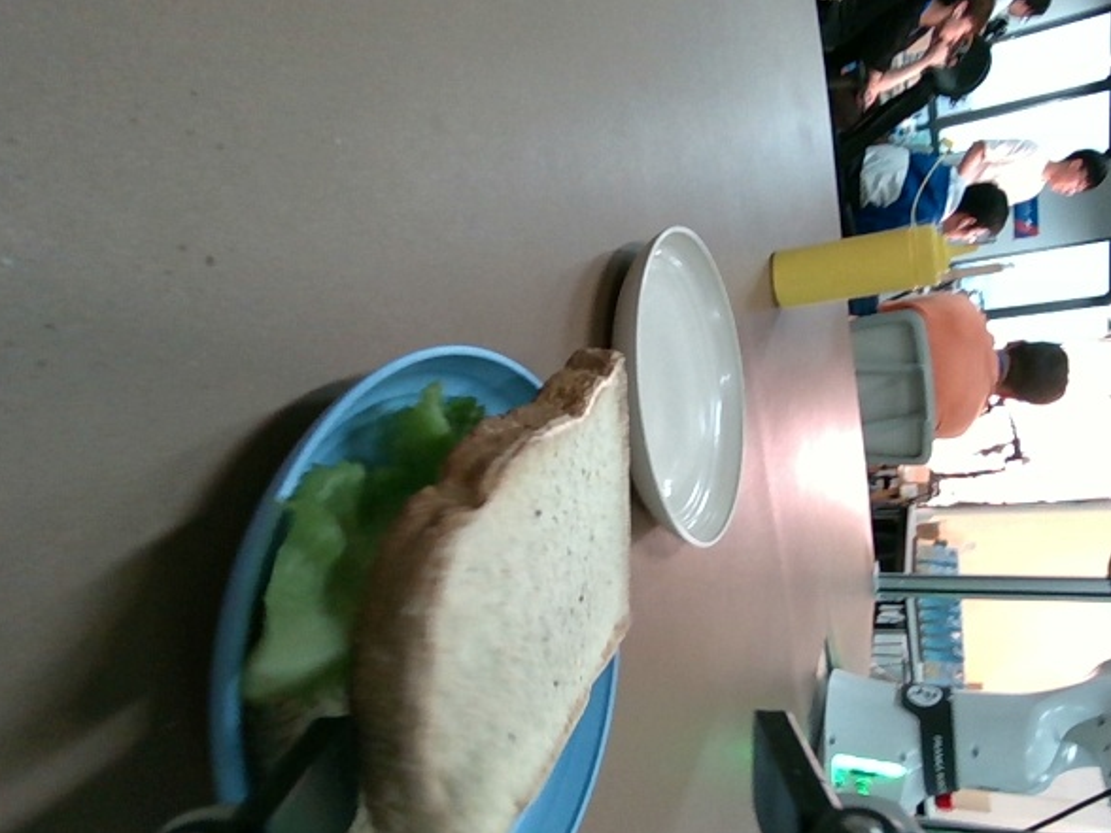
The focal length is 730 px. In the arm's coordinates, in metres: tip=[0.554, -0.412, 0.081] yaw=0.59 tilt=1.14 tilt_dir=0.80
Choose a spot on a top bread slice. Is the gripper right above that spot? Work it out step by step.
Top bread slice: pixel (499, 618)
Going straight down, the gripper lands at: (499, 727)
Error right in the image ≈ 0.001 m
Error up in the image ≈ 0.025 m
Image right, in the arm's axes = (cos(yaw), sin(yaw)) = (cos(0.59), sin(0.59)) = (0.831, 0.556)
Image up, in the arm's axes = (-sin(yaw), cos(yaw)) = (-0.556, 0.831)
Move = error right * image right + error up * image up = 0.001 * (0.831, 0.556) + 0.025 * (-0.556, 0.831) = (-0.013, 0.021) m
New position = tip + move = (0.554, -0.412) + (-0.013, 0.021) = (0.541, -0.391) m
Distance to move = sqrt((-0.013)^2 + 0.021^2) = 0.025 m
Lined up (within 0.02 m)? 0.025 >= 0.02, so no
